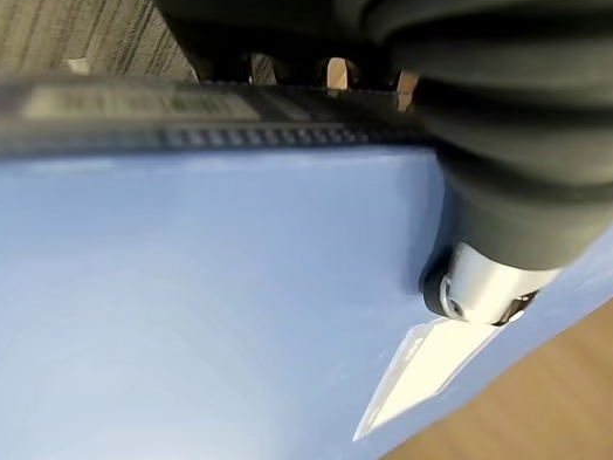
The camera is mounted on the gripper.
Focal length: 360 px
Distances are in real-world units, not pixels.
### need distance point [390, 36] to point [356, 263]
about 4.5 cm

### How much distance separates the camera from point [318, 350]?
about 10.2 cm

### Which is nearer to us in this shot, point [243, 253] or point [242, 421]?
point [243, 253]

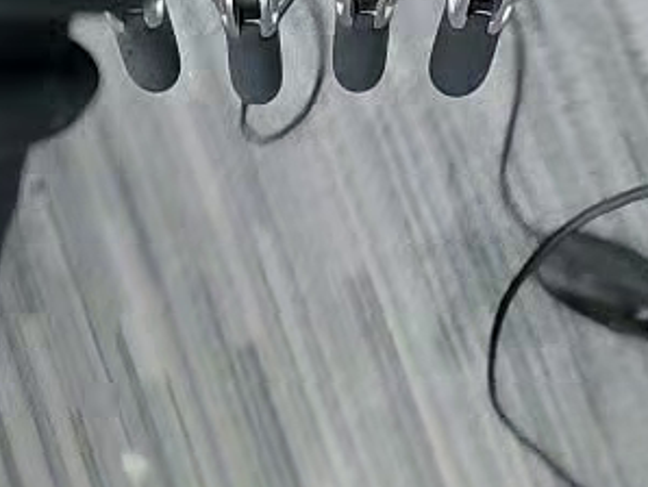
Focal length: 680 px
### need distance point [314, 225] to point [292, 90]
about 13.2 cm

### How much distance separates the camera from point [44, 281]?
about 70.4 cm

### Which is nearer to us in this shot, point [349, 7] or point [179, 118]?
point [349, 7]

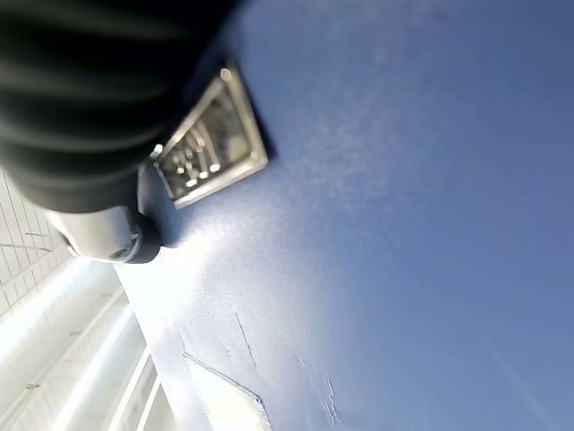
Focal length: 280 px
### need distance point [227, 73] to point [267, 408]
about 16.1 cm

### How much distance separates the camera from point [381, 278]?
about 7.5 cm

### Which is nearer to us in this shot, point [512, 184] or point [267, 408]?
point [512, 184]

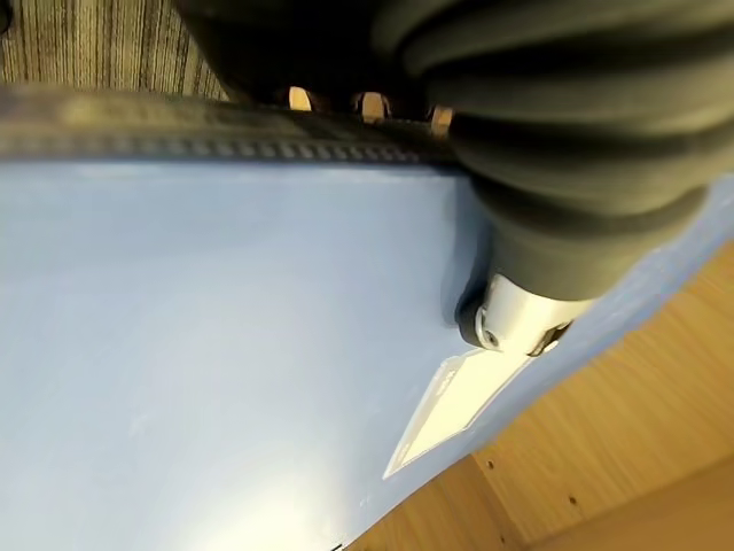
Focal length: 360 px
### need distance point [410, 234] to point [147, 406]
about 6.6 cm

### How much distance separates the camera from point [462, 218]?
about 8.1 cm

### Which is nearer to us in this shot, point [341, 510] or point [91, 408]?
point [91, 408]

